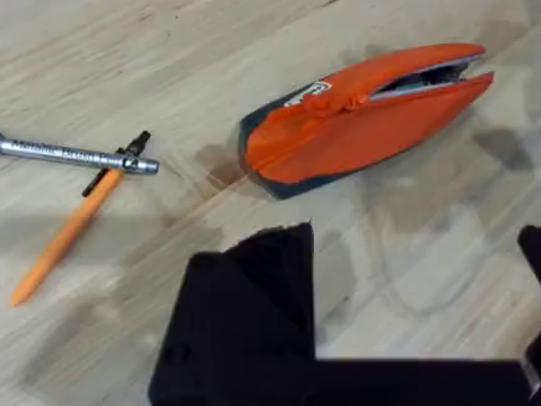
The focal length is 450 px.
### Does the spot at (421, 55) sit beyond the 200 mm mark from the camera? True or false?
True.

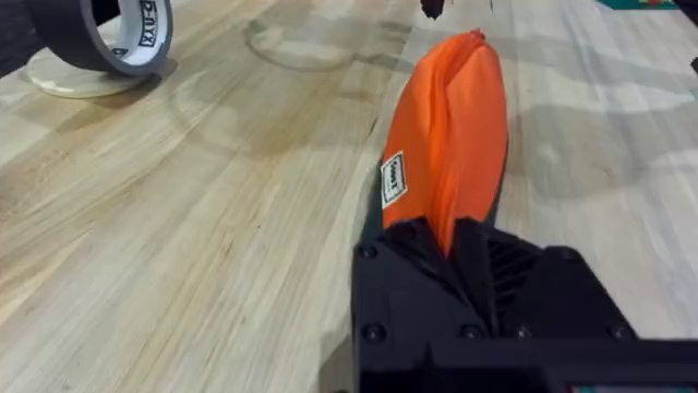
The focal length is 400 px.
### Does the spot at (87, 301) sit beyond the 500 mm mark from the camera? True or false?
False.

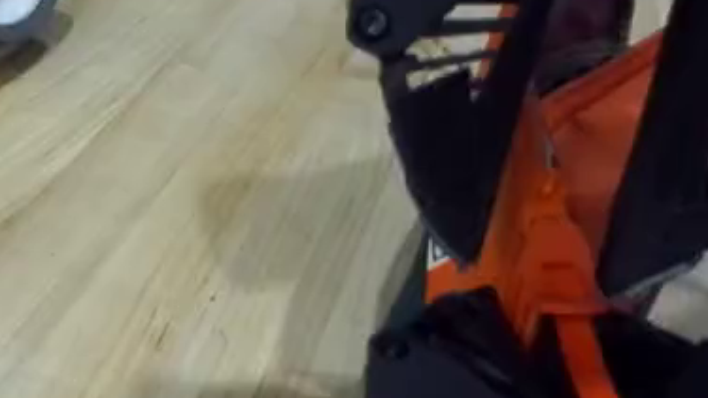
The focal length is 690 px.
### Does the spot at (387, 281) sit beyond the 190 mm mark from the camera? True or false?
True.

